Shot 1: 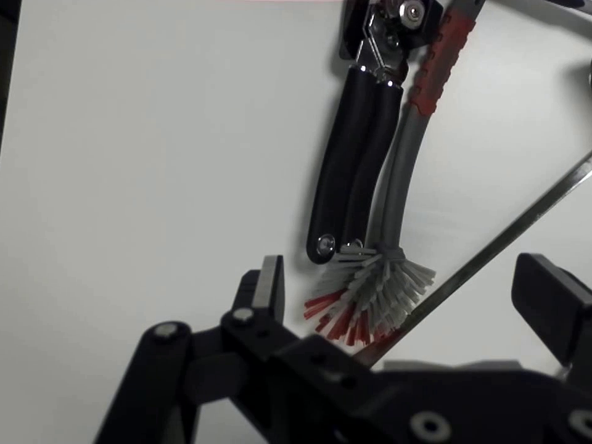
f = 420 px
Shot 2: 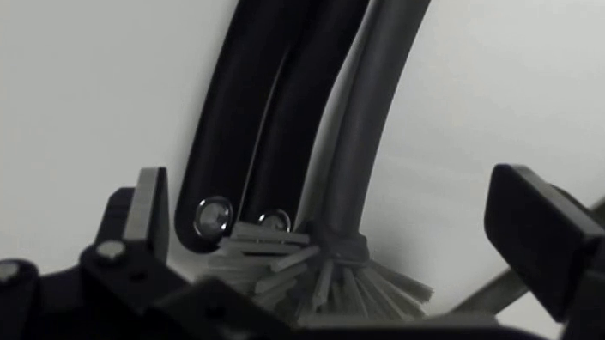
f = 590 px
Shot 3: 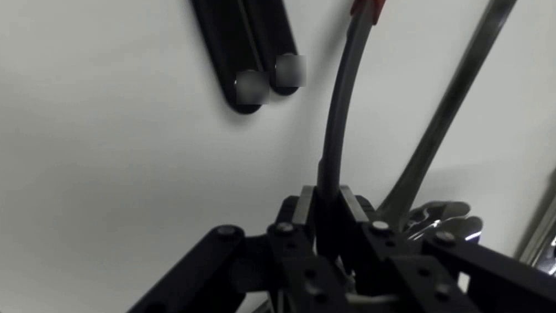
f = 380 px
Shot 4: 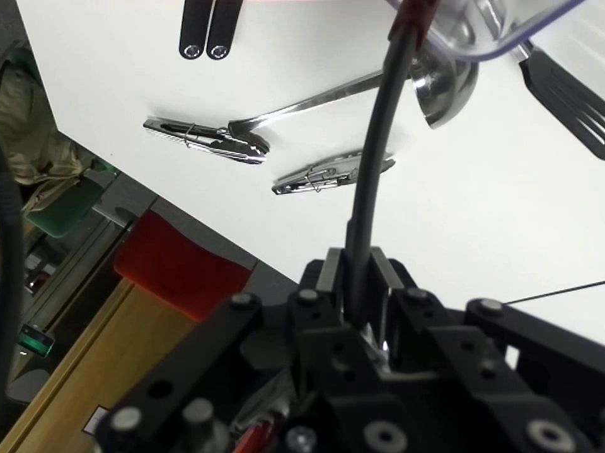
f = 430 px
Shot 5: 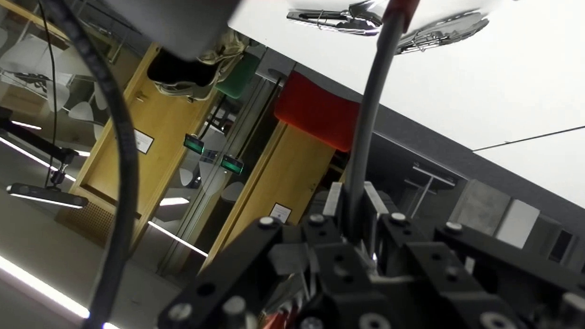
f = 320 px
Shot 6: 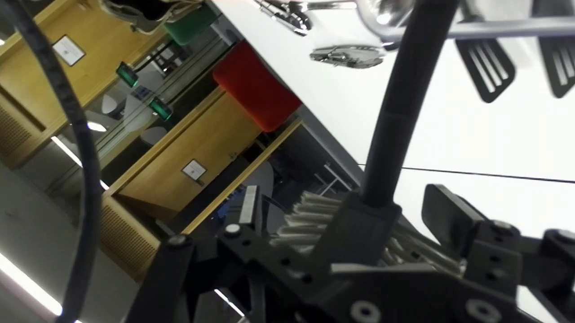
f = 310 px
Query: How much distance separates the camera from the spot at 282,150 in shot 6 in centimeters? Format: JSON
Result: {"estimate_cm": 505.5}
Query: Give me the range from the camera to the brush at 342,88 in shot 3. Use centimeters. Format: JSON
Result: {"estimate_cm": 16.8}
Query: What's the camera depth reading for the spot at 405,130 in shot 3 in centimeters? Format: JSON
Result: {"estimate_cm": 23.2}
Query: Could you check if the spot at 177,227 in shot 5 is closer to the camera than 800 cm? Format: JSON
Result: {"estimate": true}
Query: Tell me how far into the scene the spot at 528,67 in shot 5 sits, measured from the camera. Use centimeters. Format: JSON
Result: {"estimate_cm": 47.1}
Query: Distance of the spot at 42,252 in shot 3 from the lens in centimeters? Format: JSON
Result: {"estimate_cm": 28.3}
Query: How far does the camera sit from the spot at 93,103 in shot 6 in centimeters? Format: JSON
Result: {"estimate_cm": 374.3}
